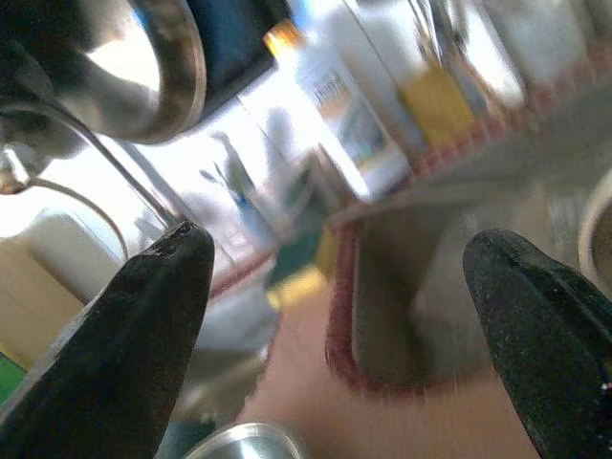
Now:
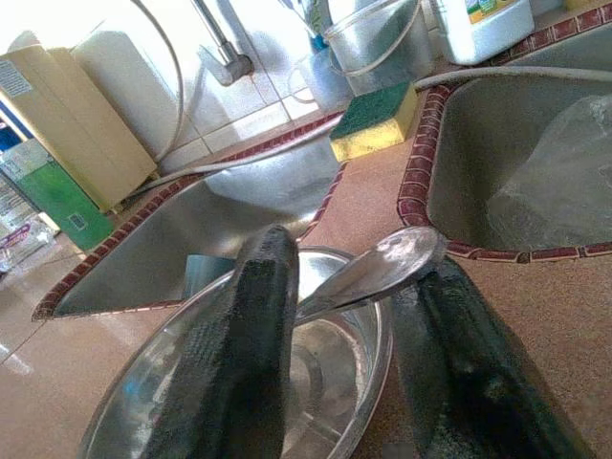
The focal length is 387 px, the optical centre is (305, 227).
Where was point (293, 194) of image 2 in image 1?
[248, 333]
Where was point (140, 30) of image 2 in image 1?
[81, 211]
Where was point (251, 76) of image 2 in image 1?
hidden
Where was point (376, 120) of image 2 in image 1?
[300, 268]
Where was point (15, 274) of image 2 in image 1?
out of view
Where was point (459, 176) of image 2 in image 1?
[382, 298]
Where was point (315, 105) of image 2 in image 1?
[249, 246]
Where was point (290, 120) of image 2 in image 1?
[231, 261]
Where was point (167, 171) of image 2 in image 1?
hidden
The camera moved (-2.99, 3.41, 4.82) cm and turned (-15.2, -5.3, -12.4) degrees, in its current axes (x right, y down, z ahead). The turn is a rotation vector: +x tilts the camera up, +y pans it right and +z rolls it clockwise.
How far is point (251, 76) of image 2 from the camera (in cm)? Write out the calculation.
Same point in image 1: hidden, so can't triangulate
Depth ~ 59.7 cm
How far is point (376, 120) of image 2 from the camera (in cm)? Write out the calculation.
Same point in image 1: (300, 268)
Lens distortion: small
Without the rotation = (300, 268) rotated by (15.2, 5.3, 12.4) degrees = (338, 167)
Shift in y = 167 - 120 = 47 px
Pixels from centre = 167 - 227 = -60 px
Depth = (focal length * move down - pixels from centre * move ahead) / shift = (387 * 3.41 - (-60) * 4.82) / 47 = (1319.67 - (-289.2)) / 47 = 1608.87 / 47 = 34.2 cm
